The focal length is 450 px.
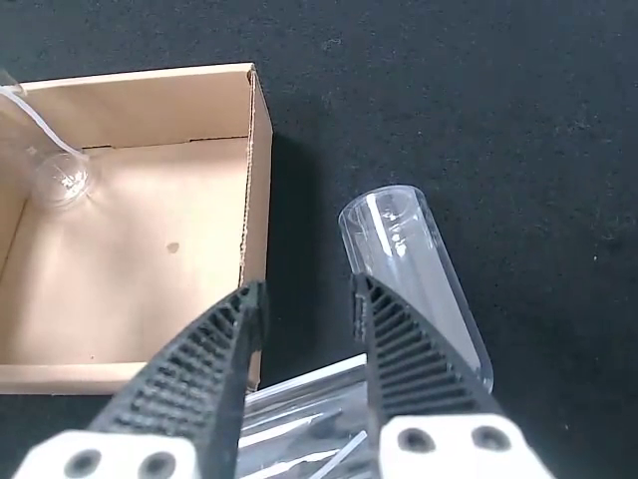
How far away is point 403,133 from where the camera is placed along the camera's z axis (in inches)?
10.11

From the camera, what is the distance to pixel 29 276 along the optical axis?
25.7 centimetres

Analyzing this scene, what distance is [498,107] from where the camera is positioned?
0.26 meters

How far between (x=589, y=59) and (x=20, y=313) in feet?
1.14

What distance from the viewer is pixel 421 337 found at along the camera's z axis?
10.6cm

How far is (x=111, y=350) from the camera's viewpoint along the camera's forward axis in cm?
23.0

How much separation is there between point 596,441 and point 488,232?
0.321 feet

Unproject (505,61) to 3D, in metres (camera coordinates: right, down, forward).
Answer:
(0.114, -0.102, 0.269)

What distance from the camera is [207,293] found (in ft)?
0.77

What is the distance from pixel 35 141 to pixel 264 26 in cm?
16.6

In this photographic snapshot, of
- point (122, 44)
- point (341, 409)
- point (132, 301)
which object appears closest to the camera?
point (341, 409)

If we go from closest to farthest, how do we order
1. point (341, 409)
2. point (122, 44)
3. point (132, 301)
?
point (341, 409) < point (132, 301) < point (122, 44)

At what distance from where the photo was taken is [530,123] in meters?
0.25

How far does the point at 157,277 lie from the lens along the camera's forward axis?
9.62 inches

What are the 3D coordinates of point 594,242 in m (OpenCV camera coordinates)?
(0.132, 0.004, 0.213)

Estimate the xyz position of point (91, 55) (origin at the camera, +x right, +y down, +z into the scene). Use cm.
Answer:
(-16.3, -13.1, 33.3)

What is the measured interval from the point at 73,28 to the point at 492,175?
0.33 m

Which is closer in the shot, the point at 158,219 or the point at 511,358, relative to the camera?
the point at 511,358

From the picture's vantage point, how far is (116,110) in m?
0.26

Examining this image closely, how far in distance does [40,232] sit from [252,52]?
0.577 feet

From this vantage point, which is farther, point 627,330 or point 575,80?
point 575,80

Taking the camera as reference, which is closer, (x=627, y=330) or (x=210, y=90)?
(x=627, y=330)

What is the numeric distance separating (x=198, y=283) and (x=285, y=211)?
0.198 feet
